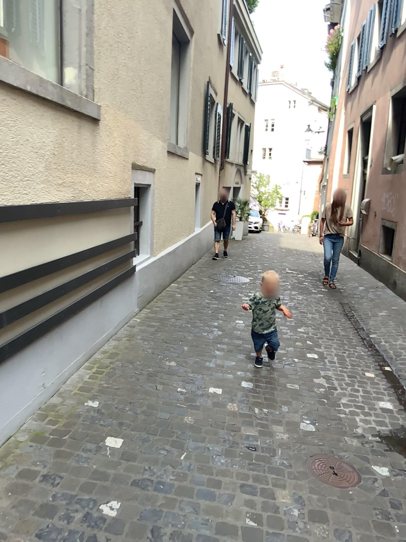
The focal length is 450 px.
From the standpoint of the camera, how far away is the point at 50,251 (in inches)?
113

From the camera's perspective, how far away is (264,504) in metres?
2.15

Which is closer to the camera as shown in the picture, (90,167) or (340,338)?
(90,167)

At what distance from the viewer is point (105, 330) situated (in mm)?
3904

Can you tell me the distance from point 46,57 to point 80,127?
2.12 feet

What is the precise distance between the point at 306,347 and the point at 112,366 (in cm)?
201

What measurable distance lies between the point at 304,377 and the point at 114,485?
6.78ft

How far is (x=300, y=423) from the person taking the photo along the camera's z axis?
9.82 ft

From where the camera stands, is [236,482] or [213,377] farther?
[213,377]

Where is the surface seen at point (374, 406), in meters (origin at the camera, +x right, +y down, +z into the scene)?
(1.28, 1.05, 3.34)

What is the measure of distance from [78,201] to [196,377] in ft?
5.28

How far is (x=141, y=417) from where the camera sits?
281 cm

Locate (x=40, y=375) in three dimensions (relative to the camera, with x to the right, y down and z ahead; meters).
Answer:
(-0.98, 0.66, 2.72)

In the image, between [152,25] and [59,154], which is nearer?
[59,154]

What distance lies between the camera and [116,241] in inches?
164

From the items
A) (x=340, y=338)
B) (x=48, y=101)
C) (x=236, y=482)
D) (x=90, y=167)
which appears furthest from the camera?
(x=340, y=338)

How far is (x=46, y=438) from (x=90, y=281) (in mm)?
1386

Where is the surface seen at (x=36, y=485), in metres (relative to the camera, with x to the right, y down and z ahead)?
(-0.77, 1.01, 2.07)

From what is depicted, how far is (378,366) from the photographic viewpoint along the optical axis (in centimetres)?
412

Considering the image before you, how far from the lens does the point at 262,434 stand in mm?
2793

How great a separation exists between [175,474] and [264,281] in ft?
6.20

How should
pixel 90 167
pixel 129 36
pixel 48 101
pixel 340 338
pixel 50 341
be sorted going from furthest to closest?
pixel 340 338 → pixel 129 36 → pixel 90 167 → pixel 50 341 → pixel 48 101

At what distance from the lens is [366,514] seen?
218cm
